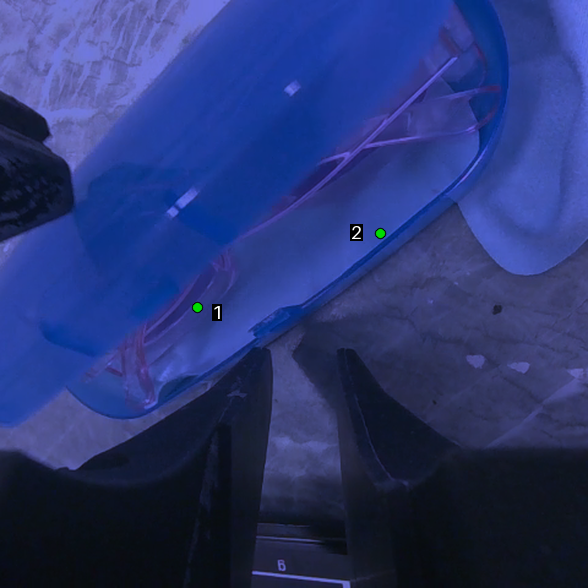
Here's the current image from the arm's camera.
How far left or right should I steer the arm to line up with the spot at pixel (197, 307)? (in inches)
left: 1.2 in
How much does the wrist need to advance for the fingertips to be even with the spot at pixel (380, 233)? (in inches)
0.8 in
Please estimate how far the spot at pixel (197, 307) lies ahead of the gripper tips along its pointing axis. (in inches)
0.7 in
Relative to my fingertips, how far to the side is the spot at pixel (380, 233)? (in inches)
right: 0.8 in
